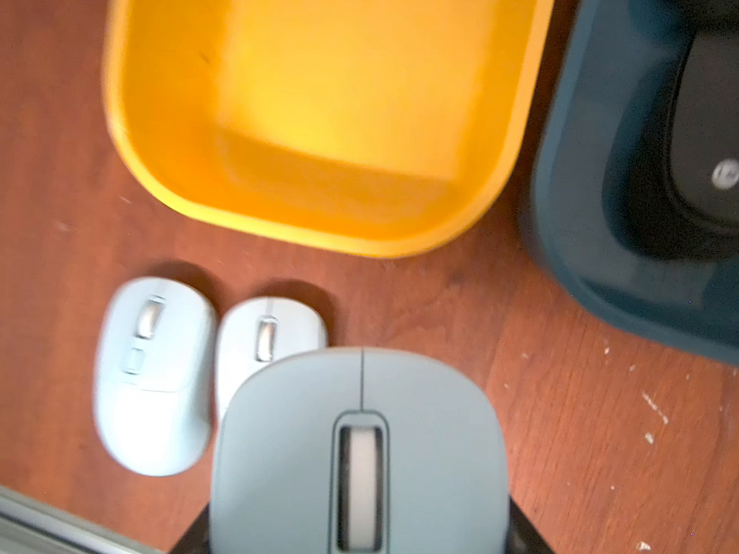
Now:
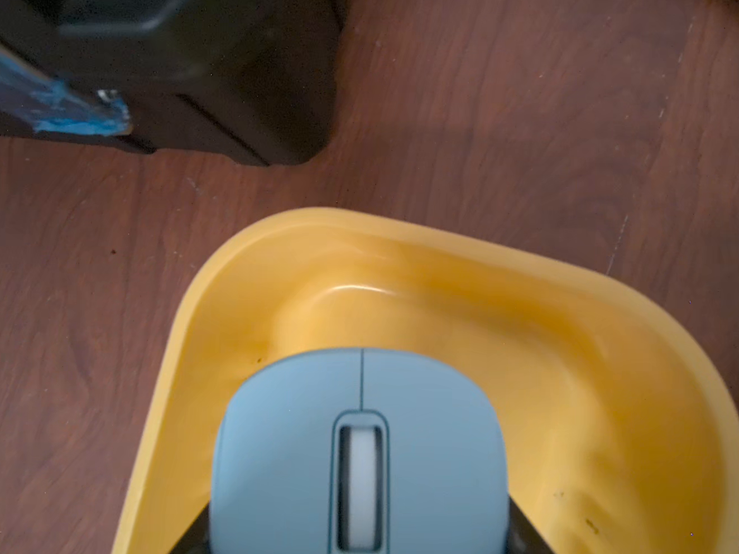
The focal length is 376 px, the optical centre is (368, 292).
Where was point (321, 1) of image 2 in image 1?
out of view
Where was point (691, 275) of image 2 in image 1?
out of view
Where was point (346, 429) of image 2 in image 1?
moved
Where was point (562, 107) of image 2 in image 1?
out of view
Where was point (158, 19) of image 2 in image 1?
out of view
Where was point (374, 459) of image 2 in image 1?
moved
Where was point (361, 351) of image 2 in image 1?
moved
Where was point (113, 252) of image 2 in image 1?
out of view
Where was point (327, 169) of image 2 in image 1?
out of view
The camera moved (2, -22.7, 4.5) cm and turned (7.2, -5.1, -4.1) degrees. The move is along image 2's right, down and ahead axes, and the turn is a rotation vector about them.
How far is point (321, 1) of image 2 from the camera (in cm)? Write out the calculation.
Same point in image 1: out of view, so can't triangulate
Depth ≈ 15.4 cm
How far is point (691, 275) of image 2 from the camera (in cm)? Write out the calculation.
Same point in image 1: out of view, so can't triangulate
Depth ≈ 15.7 cm
